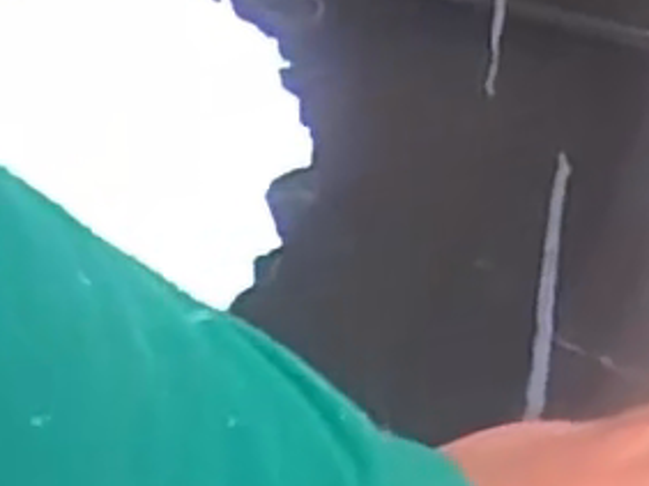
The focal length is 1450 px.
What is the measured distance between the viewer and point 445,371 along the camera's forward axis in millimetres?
426

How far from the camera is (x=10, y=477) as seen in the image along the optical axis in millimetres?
270

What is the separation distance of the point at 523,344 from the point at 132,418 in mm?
178

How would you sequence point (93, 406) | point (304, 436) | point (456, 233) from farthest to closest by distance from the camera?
1. point (456, 233)
2. point (304, 436)
3. point (93, 406)

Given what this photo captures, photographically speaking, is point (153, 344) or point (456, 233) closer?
point (153, 344)

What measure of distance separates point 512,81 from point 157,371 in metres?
0.238

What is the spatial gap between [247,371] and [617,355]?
0.153m

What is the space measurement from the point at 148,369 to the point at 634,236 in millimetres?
208

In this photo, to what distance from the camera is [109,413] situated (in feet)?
0.922

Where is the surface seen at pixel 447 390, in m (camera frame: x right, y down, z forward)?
(0.036, 0.043, 0.422)

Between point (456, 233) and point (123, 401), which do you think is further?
point (456, 233)

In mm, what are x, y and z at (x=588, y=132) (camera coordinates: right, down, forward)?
(87, -36, 473)

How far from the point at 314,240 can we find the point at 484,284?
0.059 meters

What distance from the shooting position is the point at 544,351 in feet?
1.421

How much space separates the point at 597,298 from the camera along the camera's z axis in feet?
1.441

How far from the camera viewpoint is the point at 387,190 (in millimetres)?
476

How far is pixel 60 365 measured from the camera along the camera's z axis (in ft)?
0.899

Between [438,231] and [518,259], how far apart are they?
0.027 metres

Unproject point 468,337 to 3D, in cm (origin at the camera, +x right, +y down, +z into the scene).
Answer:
(4.3, 2.8, 43.4)

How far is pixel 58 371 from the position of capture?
274 mm

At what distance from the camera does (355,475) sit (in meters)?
0.329

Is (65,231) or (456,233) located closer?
(65,231)

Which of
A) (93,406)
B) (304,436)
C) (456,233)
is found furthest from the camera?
(456,233)
